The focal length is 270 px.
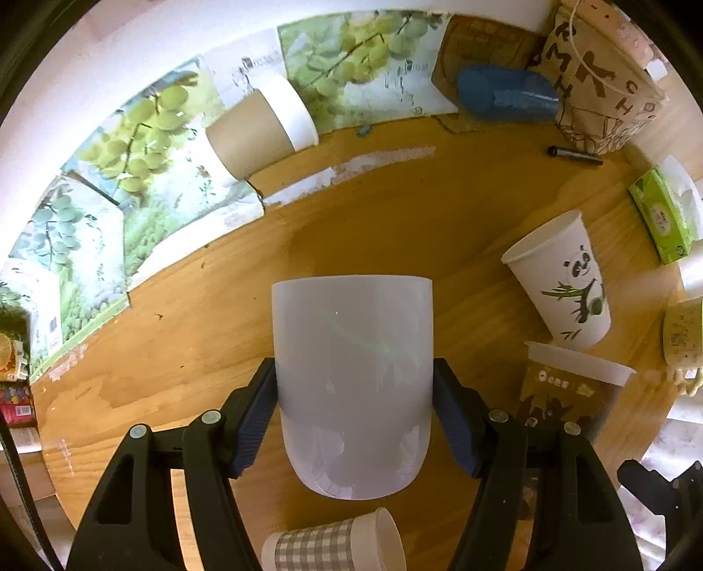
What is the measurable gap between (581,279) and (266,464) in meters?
0.243

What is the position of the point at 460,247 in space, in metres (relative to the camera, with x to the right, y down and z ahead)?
(0.080, -0.034, 0.188)

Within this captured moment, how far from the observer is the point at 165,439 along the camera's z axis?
0.208 ft

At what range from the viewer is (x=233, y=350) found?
0.175m

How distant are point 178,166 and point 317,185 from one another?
14.6cm

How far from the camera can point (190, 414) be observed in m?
0.165

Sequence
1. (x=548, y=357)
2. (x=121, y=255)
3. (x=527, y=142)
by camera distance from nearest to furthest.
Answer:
(x=548, y=357)
(x=121, y=255)
(x=527, y=142)

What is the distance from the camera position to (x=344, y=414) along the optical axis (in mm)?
84

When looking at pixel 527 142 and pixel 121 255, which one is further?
pixel 527 142

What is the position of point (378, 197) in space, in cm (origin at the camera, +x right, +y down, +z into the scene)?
(2.0, -7.3, 19.7)

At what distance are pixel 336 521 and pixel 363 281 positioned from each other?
0.185 metres

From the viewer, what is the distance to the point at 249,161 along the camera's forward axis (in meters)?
0.170

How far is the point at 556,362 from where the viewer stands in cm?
11.4

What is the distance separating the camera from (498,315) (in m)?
0.178

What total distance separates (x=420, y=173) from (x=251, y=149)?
133mm

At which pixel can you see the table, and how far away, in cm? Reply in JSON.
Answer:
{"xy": [396, 229], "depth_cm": 19.1}

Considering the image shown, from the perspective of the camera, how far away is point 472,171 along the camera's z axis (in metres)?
0.202

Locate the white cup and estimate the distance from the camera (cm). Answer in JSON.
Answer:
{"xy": [352, 378], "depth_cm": 8.4}
